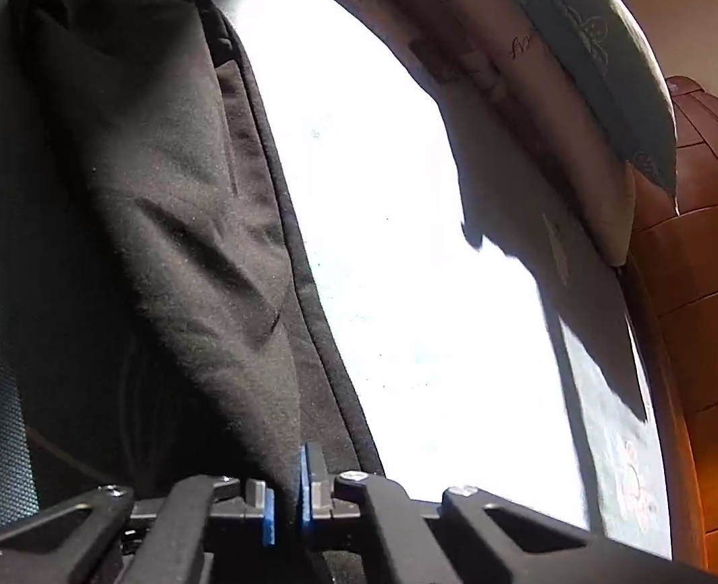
Query: which of the spot at [251, 101] and the spot at [176, 380] does the camera see from farther away
Result: the spot at [251, 101]
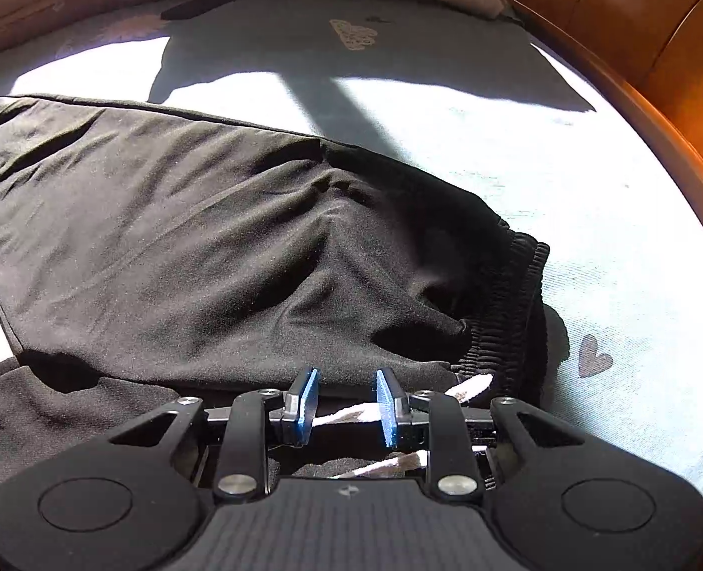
Query: which of the spot at [200, 99] and the spot at [409, 359] does the camera see from farther away
Result: the spot at [200, 99]
